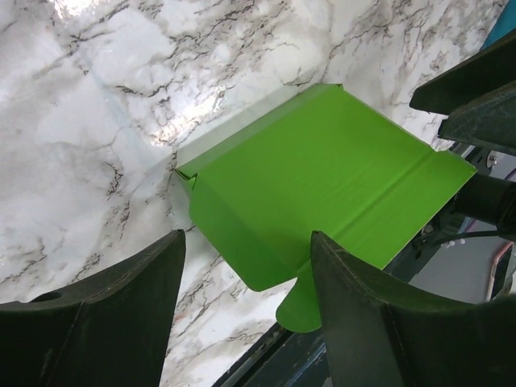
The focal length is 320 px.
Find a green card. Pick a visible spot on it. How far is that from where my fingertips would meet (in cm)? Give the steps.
Where the fingertips would meet: at (246, 237), depth ≈ 14.9 cm
Green card: at (323, 164), depth ≈ 18.2 cm
Forward = object depth − fingertip depth = 18.2 − 14.9 = 3.3 cm
Right of the fingertips ≈ 4.3 cm
Down from the fingertips ≈ -3.7 cm
Total distance = √(forward² + right² + down²) = √(3.3² + 4.3² + (-3.7)²) = 6.6 cm
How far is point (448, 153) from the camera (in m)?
0.191
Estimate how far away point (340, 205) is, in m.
0.167
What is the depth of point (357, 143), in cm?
19.3
